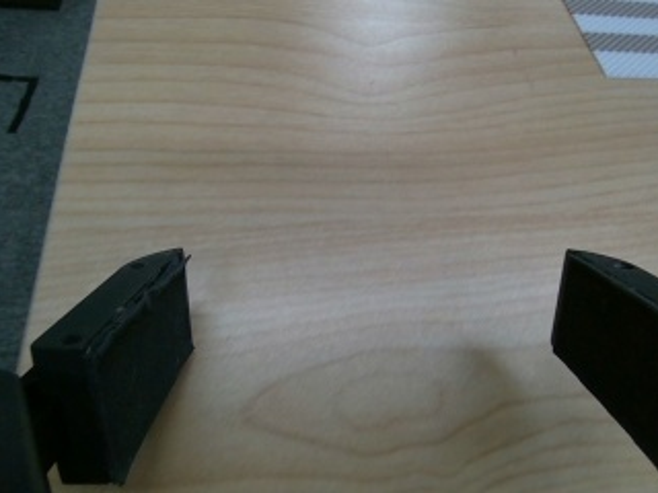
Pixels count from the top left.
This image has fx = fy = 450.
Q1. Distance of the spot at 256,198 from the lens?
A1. 12.2 cm

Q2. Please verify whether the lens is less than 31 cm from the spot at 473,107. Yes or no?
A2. yes

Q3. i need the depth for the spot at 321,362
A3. 10.2 cm

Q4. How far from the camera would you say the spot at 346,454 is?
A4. 9.4 cm

